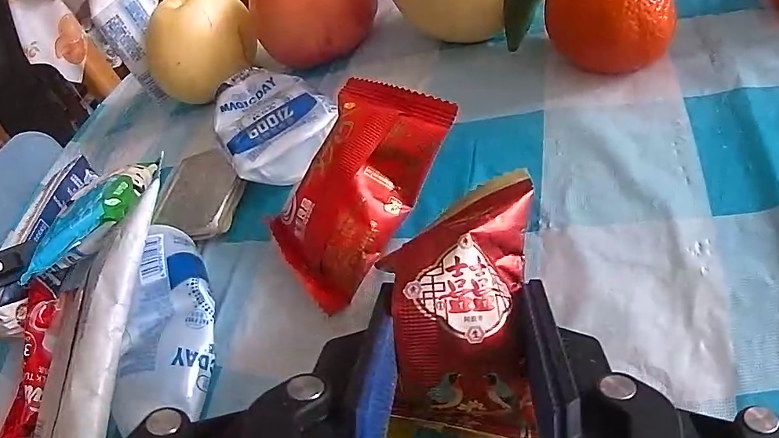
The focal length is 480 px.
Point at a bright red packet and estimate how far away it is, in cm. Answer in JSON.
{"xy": [368, 187], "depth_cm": 15.8}
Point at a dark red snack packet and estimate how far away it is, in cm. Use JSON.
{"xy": [470, 299], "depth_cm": 10.9}
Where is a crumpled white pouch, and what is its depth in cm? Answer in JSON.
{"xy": [270, 129], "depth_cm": 20.3}
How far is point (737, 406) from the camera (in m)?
0.10
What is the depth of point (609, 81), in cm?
18.8
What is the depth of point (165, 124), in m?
0.31
